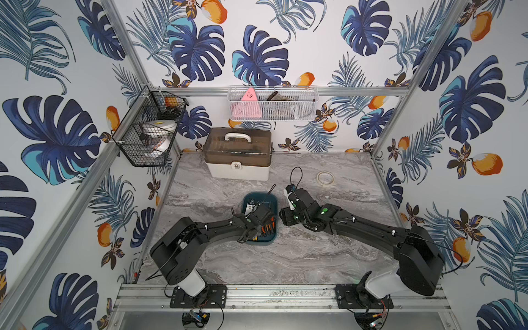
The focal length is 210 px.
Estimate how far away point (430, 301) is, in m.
0.757
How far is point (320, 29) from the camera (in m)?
0.772
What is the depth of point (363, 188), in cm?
107.4
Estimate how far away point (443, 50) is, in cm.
79.4
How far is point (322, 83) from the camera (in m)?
0.942
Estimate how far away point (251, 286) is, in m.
0.793
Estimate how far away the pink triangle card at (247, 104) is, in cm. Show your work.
Actual size ~ 11.5 cm
Endpoints: (247, 90), (247, 117)
Apparent size = 117 - 90 = 27 px
Depth = focal length * actual size / apparent size = 210 * 11.5 / 27 = 89.4 cm
